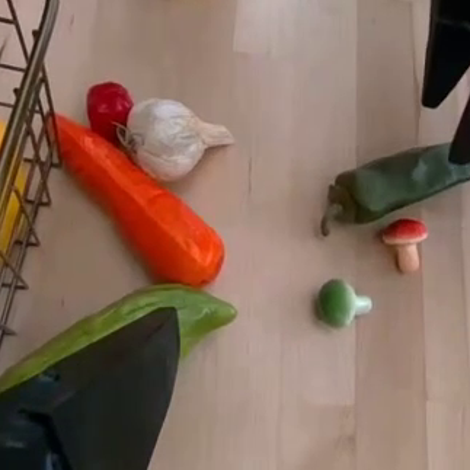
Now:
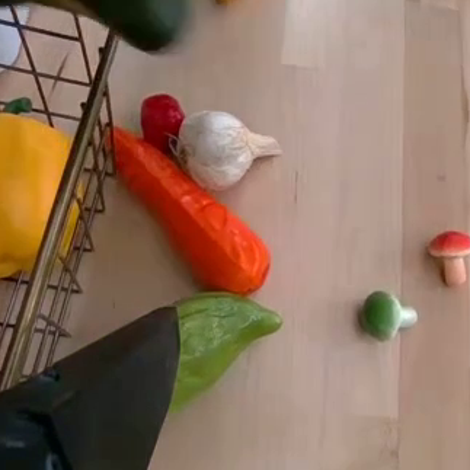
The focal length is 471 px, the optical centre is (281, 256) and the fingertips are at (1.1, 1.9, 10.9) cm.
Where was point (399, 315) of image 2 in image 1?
[354, 303]
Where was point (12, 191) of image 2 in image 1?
out of view
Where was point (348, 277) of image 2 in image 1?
[302, 265]
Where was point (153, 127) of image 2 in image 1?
[100, 116]
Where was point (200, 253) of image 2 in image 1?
[152, 246]
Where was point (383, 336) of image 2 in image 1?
[338, 325]
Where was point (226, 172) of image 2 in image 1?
[177, 162]
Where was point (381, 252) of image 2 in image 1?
[335, 240]
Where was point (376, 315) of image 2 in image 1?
[331, 303]
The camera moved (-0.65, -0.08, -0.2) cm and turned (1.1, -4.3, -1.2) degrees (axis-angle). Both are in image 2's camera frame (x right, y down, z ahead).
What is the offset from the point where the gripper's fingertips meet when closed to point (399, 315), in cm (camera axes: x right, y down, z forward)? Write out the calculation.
In image 1: (354, 303)
Lens distortion: small
Corrected for the turn = (354, 303) rotated by (-1.1, 4.3, 1.2) degrees = (390, 315)
Shift in x = 390 − 399 = -9 px, too small to triangulate
Estimated depth ≈ 27.9 cm
Right of the camera = (x − centre x) × depth / focal length = (399 − 281) × 27.9 / 471 = 7.0 cm
Down from the camera = (y − centre y) × depth / focal length = (315 − 256) × 27.9 / 471 = 3.5 cm
From the fingertips = (right, down, depth) − fingertips = (7.0, 3.5, 27.9) − (1.1, 1.9, 10.9) = (5.9, 1.6, 17.0) cm
Would closing now pinch that exact spot? no
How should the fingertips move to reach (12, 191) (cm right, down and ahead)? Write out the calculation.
In image 1: out of view, so can't triangulate
Estimated depth ≈ 22.0 cm
Right of the camera = (x − centre x) × depth / focal length = (12 − 281) × 22.0 / 471 = -12.6 cm
Down from the camera = (y − centre y) × depth / focal length = (191 − 256) × 22.0 / 471 = -3.0 cm
From the fingertips = (right, down, depth) − fingertips = (-12.6, -3.0, 22.0) − (1.1, 1.9, 10.9) = (-13.7, -4.9, 11.1) cm
Would closing now pinch that exact spot? no
